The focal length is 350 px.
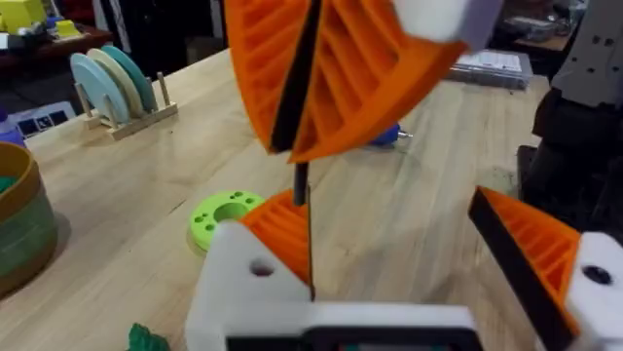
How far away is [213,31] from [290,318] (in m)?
2.767

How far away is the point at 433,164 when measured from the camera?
517 millimetres

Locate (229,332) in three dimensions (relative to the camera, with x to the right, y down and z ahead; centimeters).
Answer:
(-2.1, 4.0, 9.2)

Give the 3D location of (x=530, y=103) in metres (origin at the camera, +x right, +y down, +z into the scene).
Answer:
(0.437, -0.148, 0.699)

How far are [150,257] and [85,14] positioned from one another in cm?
321.5

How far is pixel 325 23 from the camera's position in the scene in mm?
118

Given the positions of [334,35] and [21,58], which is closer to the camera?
[334,35]

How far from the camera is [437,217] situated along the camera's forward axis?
0.424 meters

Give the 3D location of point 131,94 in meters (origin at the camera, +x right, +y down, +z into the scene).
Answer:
(-0.271, -0.130, 0.543)

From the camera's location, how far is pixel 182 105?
0.664 meters

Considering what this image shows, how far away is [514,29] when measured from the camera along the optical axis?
129.3 centimetres

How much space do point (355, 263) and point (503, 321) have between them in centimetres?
14.0

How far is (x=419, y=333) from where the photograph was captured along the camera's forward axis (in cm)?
8.0

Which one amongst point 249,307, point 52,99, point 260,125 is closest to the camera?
point 249,307

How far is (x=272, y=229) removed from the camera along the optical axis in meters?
0.172

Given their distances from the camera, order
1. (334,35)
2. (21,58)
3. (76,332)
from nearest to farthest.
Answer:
(334,35), (76,332), (21,58)

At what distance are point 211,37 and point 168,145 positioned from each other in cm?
215.0

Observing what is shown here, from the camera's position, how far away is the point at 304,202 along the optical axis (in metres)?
0.163

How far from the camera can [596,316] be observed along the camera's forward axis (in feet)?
0.396

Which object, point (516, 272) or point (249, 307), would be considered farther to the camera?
point (516, 272)

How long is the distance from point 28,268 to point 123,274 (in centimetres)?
8.2

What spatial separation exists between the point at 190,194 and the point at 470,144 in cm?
43.0
